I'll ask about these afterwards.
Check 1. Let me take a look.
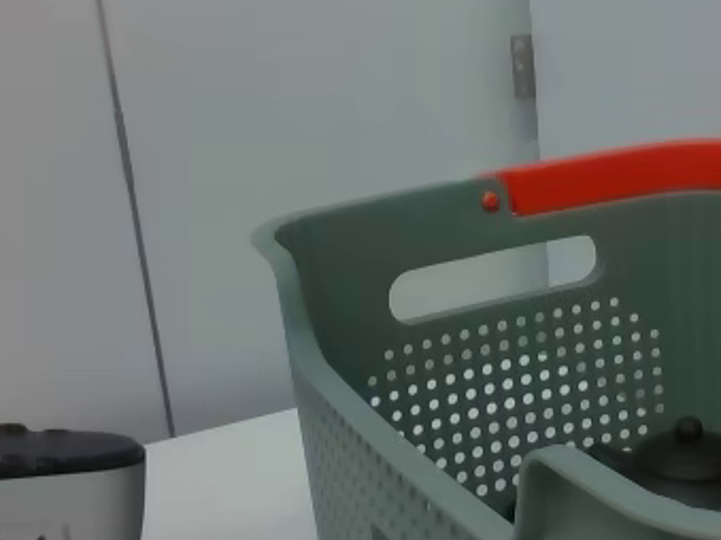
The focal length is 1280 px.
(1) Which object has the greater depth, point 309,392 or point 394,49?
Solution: point 394,49
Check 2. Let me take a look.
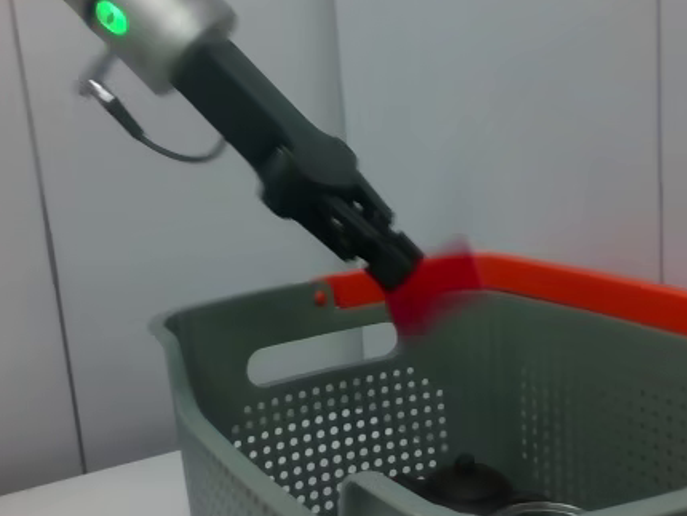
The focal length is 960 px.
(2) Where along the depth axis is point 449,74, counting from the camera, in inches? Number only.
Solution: 27.2
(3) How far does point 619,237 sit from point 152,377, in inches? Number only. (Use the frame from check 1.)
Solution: 13.9
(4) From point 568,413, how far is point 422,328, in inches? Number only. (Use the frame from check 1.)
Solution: 3.5
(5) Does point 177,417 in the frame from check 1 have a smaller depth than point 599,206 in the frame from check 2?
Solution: No
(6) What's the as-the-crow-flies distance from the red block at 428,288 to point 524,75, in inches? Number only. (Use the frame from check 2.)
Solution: 5.9
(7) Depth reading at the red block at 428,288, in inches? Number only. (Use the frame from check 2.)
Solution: 25.1
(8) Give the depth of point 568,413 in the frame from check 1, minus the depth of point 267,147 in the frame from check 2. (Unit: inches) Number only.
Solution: 5.6
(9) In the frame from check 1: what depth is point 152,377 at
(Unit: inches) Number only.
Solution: 32.9
